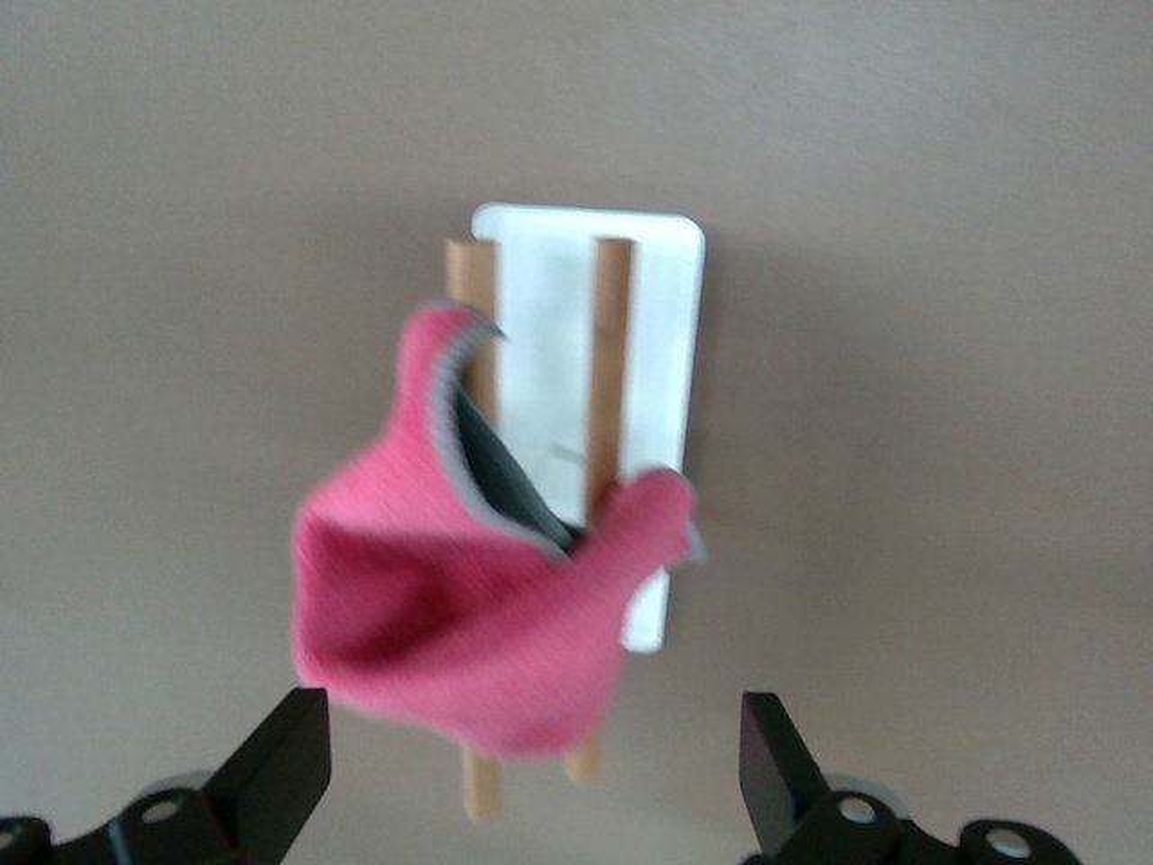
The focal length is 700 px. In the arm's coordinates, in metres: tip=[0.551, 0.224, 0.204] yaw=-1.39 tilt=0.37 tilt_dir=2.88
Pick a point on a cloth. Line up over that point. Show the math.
Cloth: pixel (487, 615)
Spot straight below the gripper: (585, 539)
Gap right in the picture ≈ -0.026 m
Gap up in the picture ≈ -0.010 m
Picture right, in the arm's axes = (cos(yaw), sin(yaw)) = (cos(-1.39), sin(-1.39)) = (0.180, -0.984)
Picture up, in the arm's axes = (-sin(yaw), cos(yaw)) = (0.984, 0.180)
Move = gap right × picture right + gap up × picture up = -0.026 × (0.180, -0.984) + (-0.010) × (0.984, 0.180) = (-0.015, 0.024) m
Goal = tip + move = (0.551, 0.224) + (-0.015, 0.024) = (0.536, 0.248) m
Length of the move = √((-0.015)² + 0.024²) = 0.028 m
Lined up before moving (within 0.02 m)? 0.028 ≥ 0.02, so no
